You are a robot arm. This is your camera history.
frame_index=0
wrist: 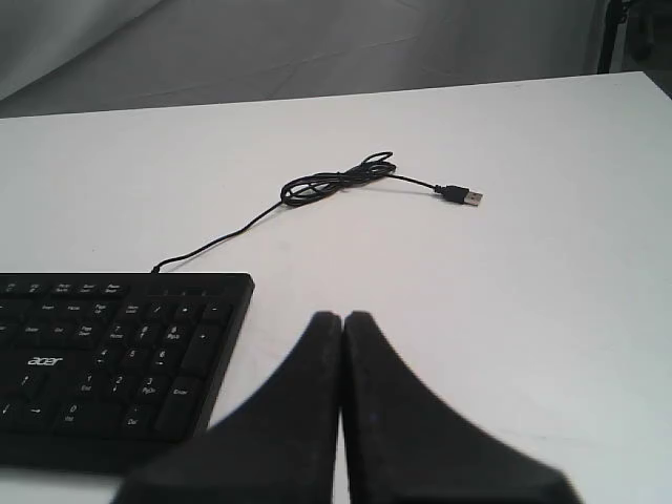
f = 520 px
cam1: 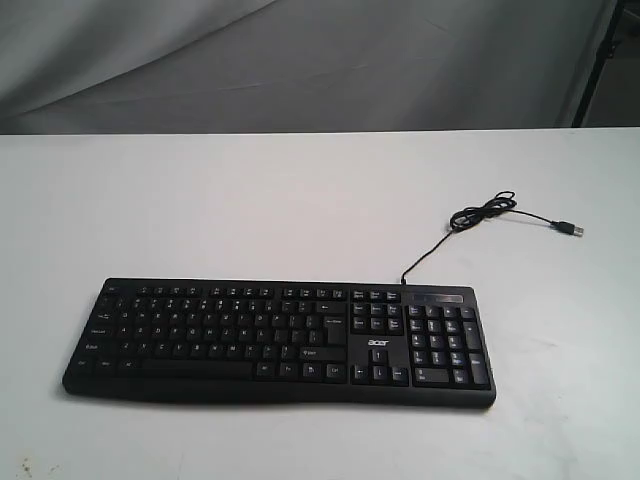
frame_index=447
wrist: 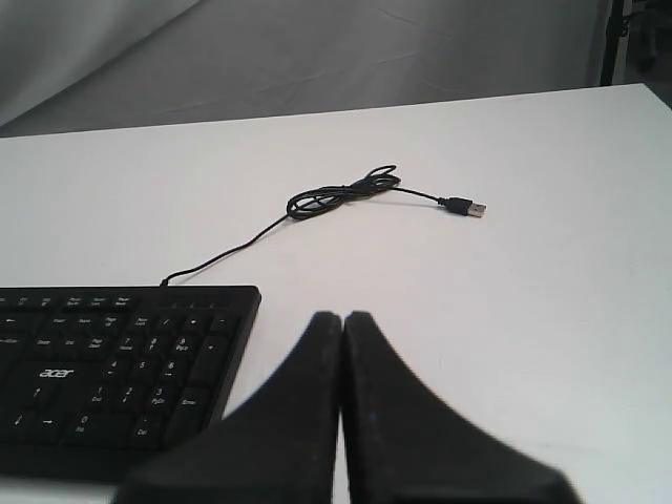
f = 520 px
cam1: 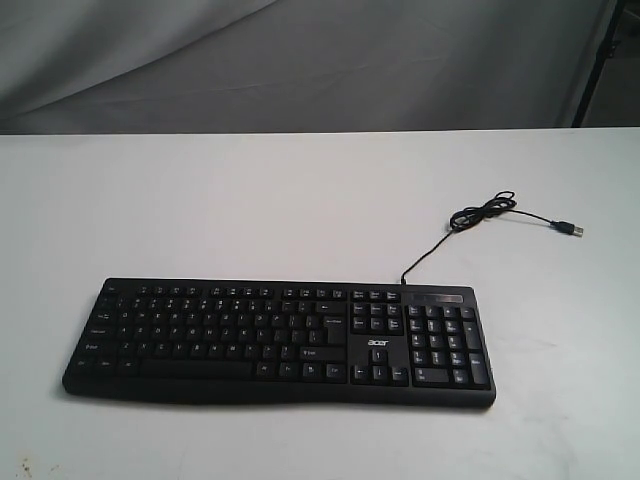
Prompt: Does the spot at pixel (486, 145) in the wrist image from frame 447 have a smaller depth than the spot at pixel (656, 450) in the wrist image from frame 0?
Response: no

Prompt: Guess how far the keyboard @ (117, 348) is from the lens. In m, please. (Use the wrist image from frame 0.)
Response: about 0.325 m

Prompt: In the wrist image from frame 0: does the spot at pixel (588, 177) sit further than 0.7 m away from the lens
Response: no

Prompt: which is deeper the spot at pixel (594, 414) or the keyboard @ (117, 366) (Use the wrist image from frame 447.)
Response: the keyboard @ (117, 366)

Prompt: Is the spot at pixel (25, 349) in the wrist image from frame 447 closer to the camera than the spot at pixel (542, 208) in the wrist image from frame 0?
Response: yes

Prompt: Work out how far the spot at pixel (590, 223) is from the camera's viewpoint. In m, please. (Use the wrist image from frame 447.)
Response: about 0.421 m

